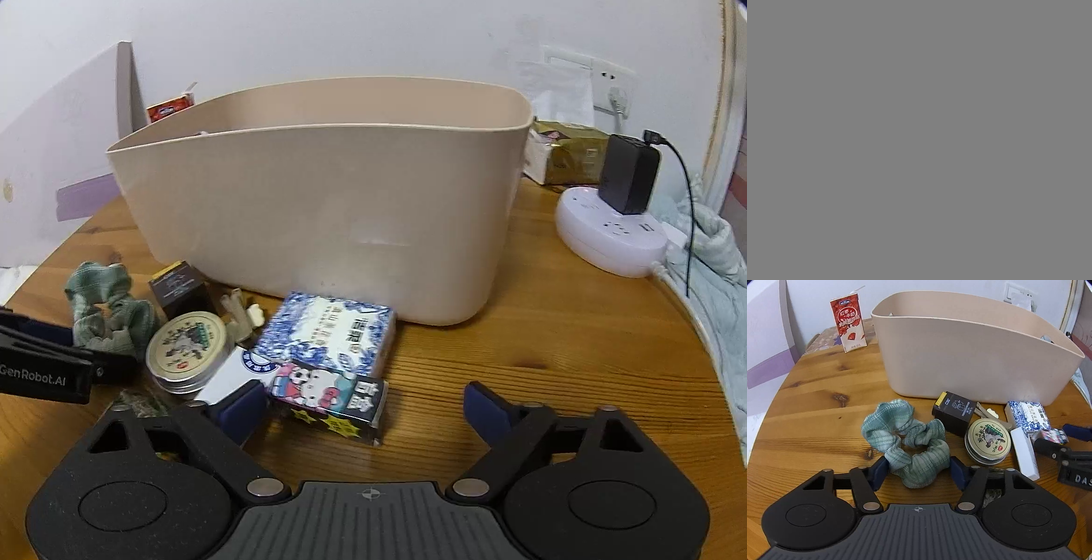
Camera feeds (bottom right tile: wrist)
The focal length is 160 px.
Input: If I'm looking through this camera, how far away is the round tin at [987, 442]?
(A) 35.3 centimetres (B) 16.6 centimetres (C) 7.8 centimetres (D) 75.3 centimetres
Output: (B) 16.6 centimetres
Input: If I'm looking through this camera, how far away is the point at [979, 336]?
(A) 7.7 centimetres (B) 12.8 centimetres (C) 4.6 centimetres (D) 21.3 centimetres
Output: (B) 12.8 centimetres
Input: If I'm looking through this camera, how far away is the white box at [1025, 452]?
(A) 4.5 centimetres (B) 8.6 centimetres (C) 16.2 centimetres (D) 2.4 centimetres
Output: (C) 16.2 centimetres
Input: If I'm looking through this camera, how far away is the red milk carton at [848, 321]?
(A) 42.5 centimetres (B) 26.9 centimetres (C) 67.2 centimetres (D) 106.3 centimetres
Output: (B) 26.9 centimetres
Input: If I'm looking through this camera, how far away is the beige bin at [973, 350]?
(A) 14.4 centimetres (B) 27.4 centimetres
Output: (A) 14.4 centimetres
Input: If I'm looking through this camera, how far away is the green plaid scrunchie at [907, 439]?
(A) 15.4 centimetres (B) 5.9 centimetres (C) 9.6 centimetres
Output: (A) 15.4 centimetres
